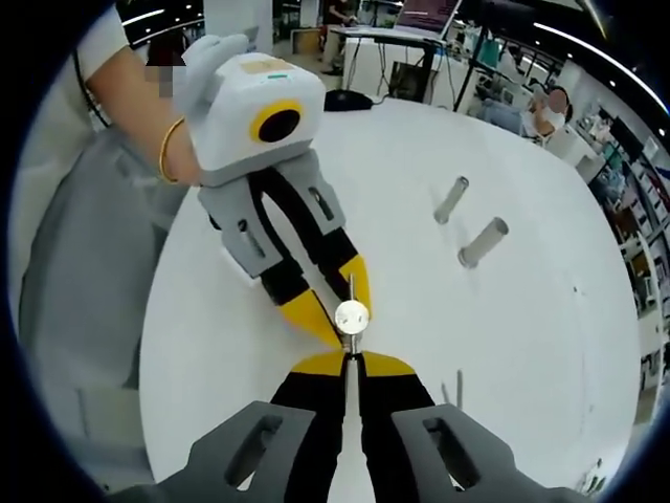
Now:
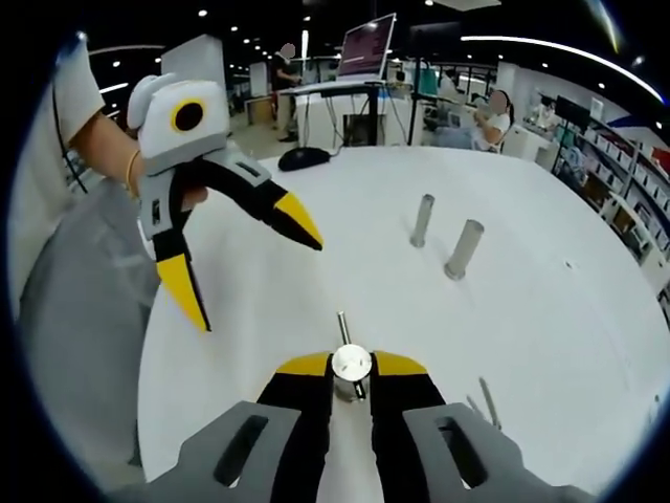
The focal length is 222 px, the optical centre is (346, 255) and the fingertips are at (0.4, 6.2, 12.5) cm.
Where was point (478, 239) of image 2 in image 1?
[499, 239]
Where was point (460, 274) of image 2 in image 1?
[472, 264]
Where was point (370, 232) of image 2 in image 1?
[396, 196]
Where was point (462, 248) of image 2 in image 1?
[481, 242]
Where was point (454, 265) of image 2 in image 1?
[469, 254]
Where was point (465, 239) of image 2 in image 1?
[487, 235]
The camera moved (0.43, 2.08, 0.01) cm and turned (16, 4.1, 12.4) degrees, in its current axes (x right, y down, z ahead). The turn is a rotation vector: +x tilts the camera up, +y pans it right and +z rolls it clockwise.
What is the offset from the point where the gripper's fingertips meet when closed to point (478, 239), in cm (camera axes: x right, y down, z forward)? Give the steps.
Match in image 1: (499, 239)
Lens distortion: too large to triangulate
Estimated depth ≈ 17.8 cm
Right of the camera ≈ 12.1 cm
Down from the camera ≈ -1.5 cm
Offset = (right, down, depth) - fingertips = (12.1, -1.5, 17.8) - (0.4, 6.2, 12.5) = (11.7, -7.7, 5.3) cm
Between the fingers? no
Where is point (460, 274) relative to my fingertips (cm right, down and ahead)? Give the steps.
Match in image 1: (472, 264)
Lens distortion: too large to triangulate
Estimated depth ≈ 21.1 cm
Right of the camera ≈ 11.9 cm
Down from the camera ≈ 2.0 cm
Offset = (right, down, depth) - fingertips = (11.9, 2.0, 21.1) - (0.4, 6.2, 12.5) = (11.5, -4.2, 8.6) cm
Between the fingers? no
